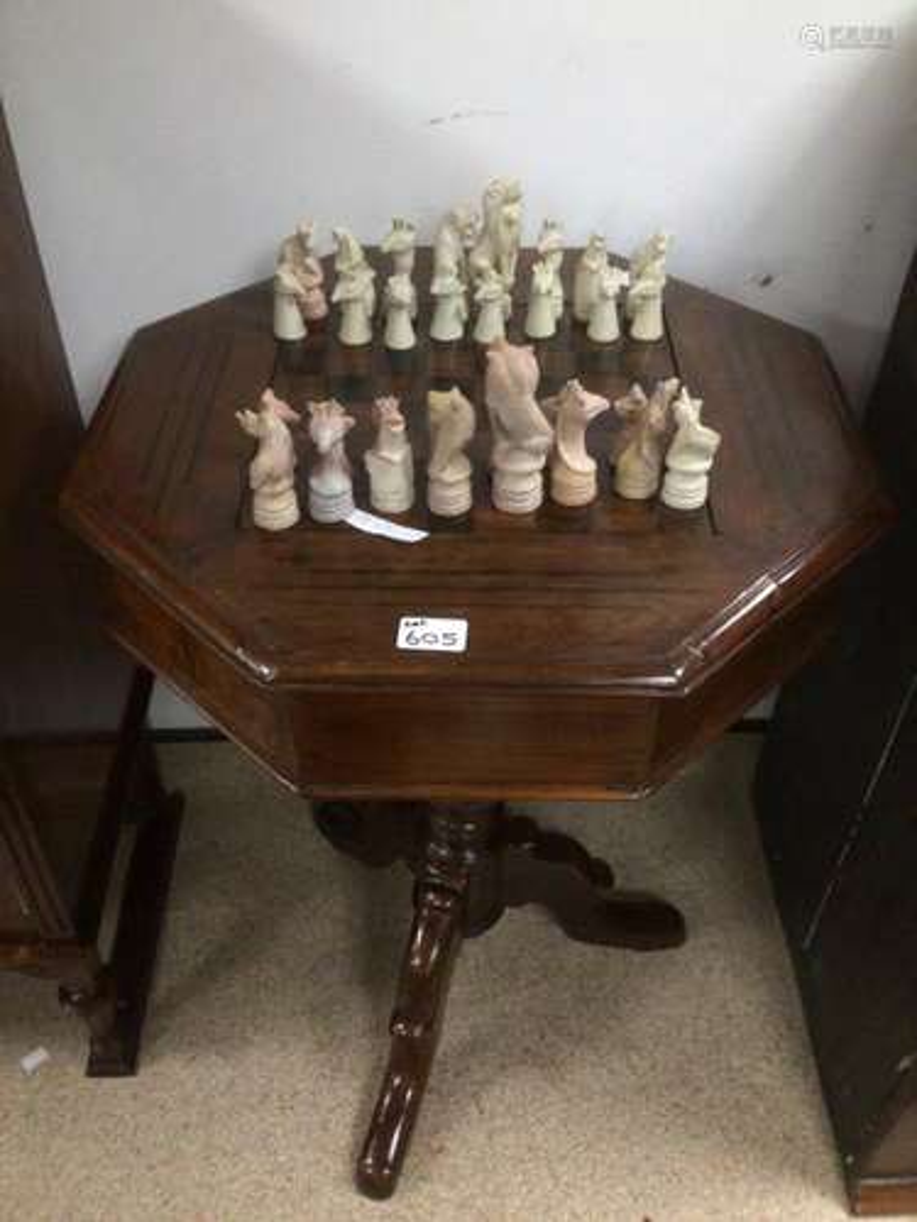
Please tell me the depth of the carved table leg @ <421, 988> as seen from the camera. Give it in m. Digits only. 1.508
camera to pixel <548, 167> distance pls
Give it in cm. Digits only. 143.5
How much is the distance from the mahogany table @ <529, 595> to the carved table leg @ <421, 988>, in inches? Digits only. 19.2
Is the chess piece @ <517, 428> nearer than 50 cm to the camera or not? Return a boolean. false
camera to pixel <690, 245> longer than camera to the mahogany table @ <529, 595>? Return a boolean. true
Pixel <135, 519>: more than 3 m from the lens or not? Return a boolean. false
